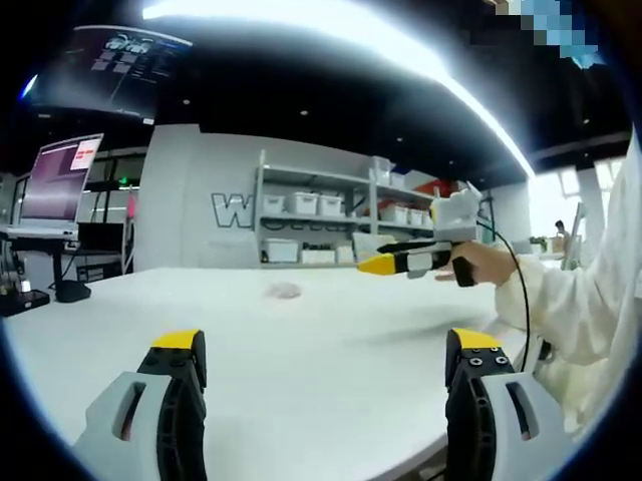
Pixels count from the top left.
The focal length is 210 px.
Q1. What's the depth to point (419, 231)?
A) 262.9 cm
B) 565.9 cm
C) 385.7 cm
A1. C) 385.7 cm

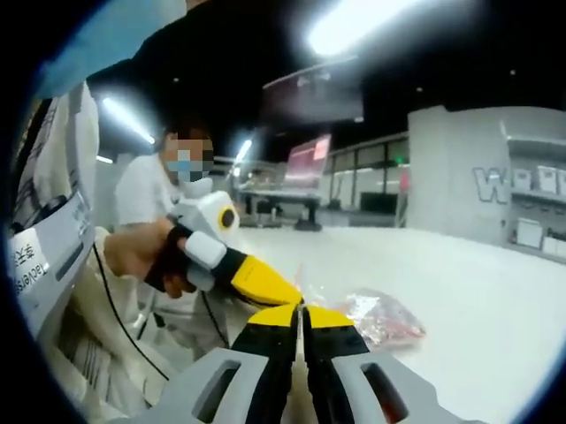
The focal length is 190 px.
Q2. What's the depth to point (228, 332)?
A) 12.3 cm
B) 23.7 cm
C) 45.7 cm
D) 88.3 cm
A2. A) 12.3 cm

